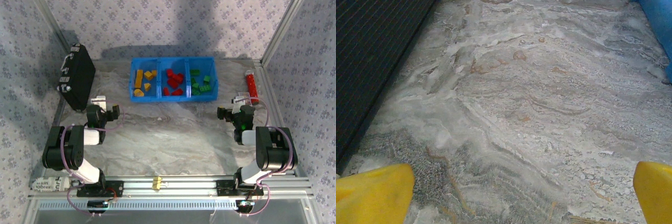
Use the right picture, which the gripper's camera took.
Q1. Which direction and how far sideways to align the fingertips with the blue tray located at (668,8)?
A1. Maybe 13.8 cm to the right.

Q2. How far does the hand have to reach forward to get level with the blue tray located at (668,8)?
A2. Something like 15.3 cm.

